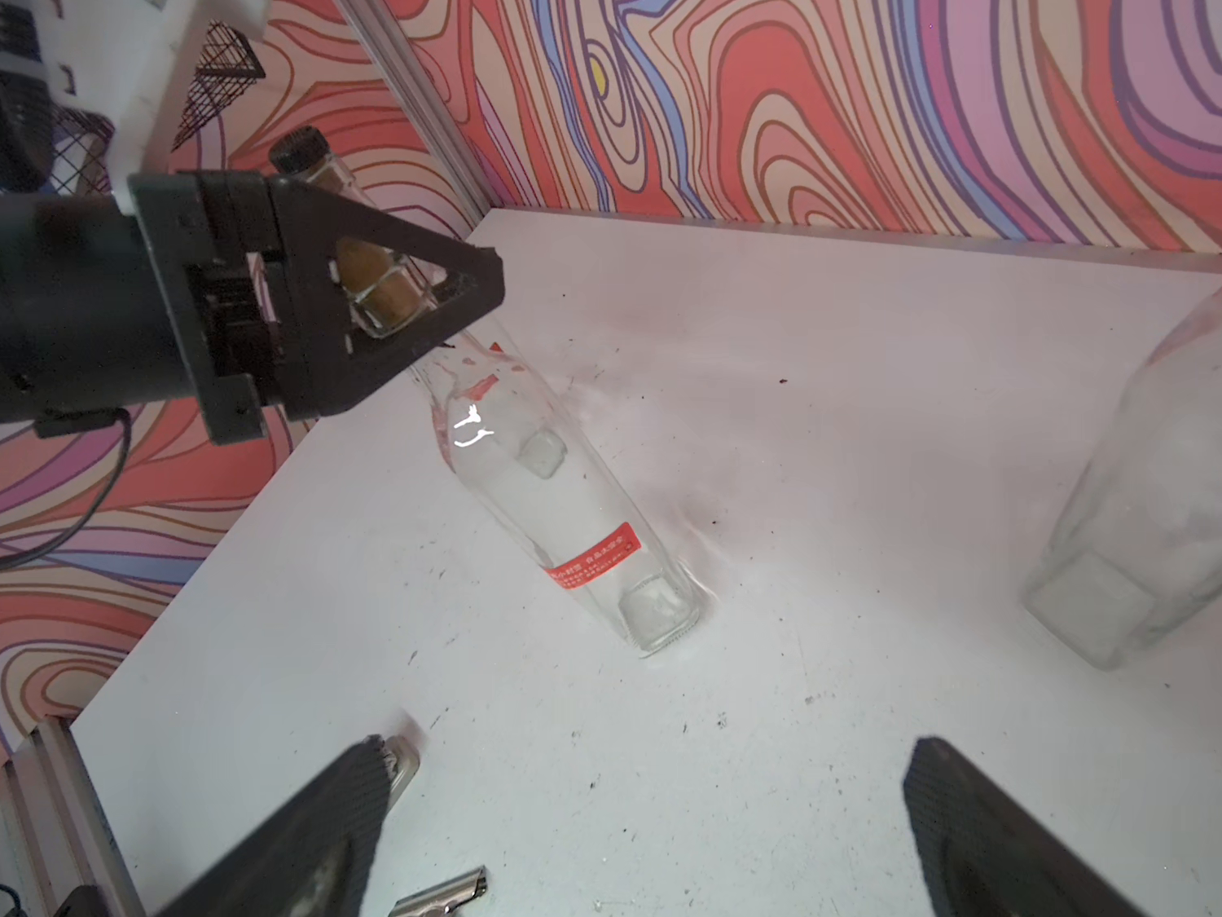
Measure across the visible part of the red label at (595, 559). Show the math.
Actual size ≈ 4.9 cm
Endpoints: (557, 583), (636, 534)
Size in pixels = √((636 − 557)² + (583 − 534)²) = 93 px
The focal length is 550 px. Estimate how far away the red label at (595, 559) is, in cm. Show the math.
Depth = focal length × actual size / size in pixels = 550 × 4.9 / 93 = 29.0 cm
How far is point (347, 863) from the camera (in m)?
0.084
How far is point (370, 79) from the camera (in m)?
0.642
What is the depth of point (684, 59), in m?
0.493
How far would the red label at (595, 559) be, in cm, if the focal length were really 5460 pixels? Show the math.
Depth = focal length × actual size / size in pixels = 5460 × 4.9 / 93 = 287.7 cm
